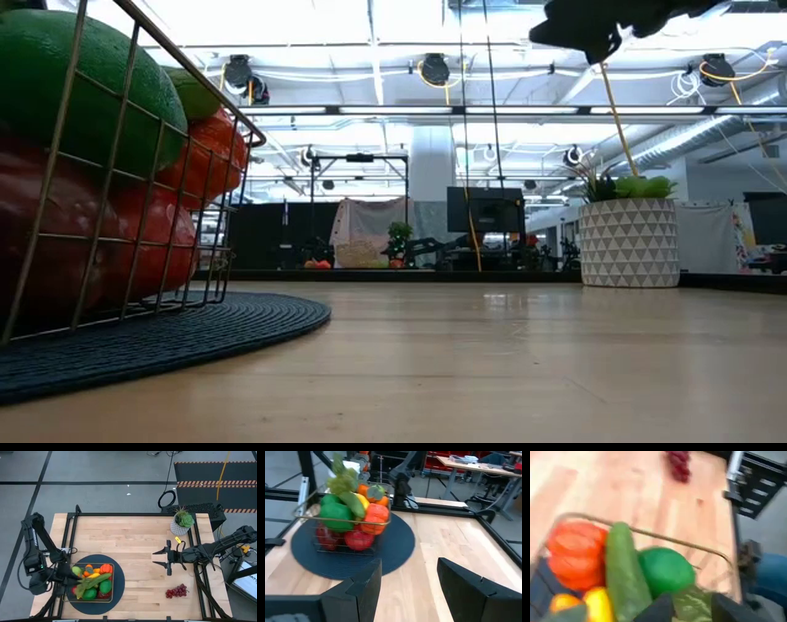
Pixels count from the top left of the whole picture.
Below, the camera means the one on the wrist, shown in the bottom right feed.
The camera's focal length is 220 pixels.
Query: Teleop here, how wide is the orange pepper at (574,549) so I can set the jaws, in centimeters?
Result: 5.4
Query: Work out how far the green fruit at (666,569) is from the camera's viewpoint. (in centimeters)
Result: 24.9
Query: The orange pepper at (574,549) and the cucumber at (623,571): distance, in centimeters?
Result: 5.3
